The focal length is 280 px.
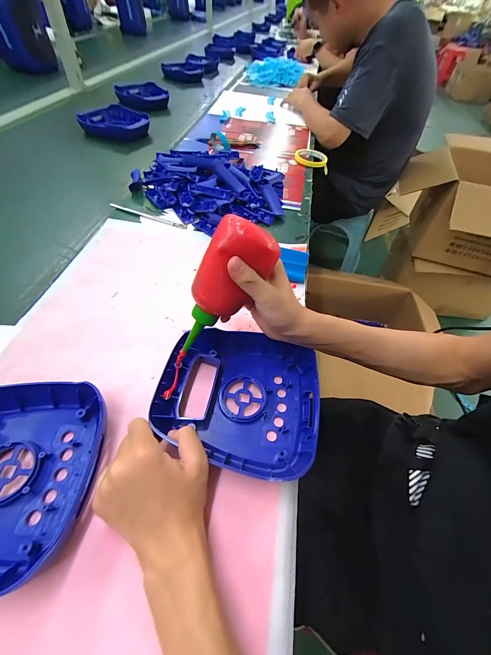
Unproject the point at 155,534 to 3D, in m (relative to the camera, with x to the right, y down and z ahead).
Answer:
(-0.072, 0.165, 0.229)

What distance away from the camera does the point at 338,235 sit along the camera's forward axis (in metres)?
1.648

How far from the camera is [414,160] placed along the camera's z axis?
1.117 m

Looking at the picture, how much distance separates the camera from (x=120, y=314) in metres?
0.421

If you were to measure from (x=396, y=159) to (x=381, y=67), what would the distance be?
0.299 meters

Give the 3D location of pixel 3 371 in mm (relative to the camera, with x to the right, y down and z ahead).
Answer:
(-298, 54, 352)

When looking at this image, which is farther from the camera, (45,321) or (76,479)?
(45,321)

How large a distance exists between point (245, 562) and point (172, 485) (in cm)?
10.1

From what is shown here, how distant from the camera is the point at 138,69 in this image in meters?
1.206

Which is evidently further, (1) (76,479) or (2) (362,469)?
(2) (362,469)

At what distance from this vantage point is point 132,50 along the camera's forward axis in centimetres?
201.7

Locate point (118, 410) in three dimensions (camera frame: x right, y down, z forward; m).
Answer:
(-0.150, 0.098, 0.336)

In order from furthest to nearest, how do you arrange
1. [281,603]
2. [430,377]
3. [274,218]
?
[274,218] > [430,377] > [281,603]

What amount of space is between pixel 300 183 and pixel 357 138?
0.390 metres

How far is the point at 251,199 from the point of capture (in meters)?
0.600

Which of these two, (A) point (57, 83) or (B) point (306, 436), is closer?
(B) point (306, 436)

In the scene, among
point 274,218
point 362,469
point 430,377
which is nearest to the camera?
point 430,377

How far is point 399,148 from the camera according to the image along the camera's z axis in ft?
3.207

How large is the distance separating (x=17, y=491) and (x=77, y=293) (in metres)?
0.271

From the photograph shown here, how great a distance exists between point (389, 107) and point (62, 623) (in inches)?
50.23

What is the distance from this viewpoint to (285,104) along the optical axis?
3.463 feet

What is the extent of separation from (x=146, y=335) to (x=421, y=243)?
47.39 inches

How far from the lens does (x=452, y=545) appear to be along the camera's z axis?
0.996ft
